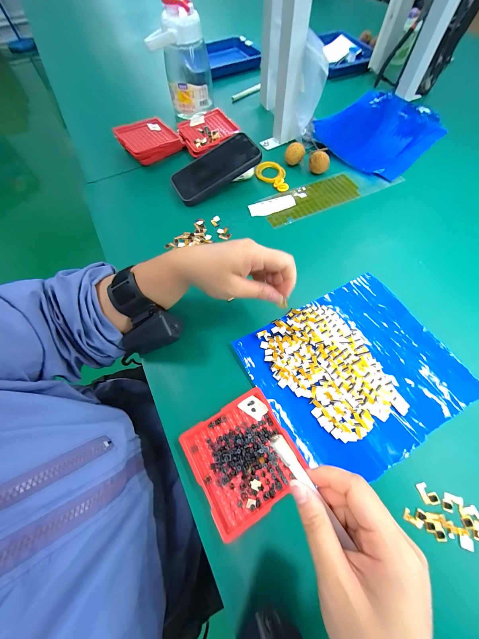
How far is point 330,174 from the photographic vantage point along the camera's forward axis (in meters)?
0.446

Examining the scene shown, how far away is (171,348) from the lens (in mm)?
295

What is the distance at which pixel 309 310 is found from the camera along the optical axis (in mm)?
314

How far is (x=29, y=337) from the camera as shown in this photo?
0.765 feet

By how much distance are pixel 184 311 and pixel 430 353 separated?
12.25 inches

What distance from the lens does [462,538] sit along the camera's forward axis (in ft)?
0.690

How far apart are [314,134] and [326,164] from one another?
0.089 metres

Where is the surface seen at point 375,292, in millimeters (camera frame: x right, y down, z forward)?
(192, -39, 331)

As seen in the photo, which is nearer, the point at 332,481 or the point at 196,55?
the point at 332,481

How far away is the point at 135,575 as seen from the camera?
209 millimetres

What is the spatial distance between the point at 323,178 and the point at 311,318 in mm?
310

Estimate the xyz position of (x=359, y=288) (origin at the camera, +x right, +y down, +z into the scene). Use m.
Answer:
(0.171, -0.044, 0.333)

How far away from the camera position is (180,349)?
0.294m

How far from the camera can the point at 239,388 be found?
270 mm

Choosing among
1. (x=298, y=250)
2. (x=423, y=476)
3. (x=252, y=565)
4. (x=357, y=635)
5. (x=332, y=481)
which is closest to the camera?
(x=357, y=635)

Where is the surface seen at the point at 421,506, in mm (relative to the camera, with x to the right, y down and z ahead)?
(173, 177, 222)

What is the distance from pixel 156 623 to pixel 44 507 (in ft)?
0.531

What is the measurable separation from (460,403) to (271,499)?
23.4cm

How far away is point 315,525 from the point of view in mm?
154

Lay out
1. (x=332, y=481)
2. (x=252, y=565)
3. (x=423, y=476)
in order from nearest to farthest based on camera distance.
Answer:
(x=332, y=481), (x=252, y=565), (x=423, y=476)

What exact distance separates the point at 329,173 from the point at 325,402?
1.378ft

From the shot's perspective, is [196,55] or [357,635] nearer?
[357,635]

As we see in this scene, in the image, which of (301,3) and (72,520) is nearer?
(72,520)
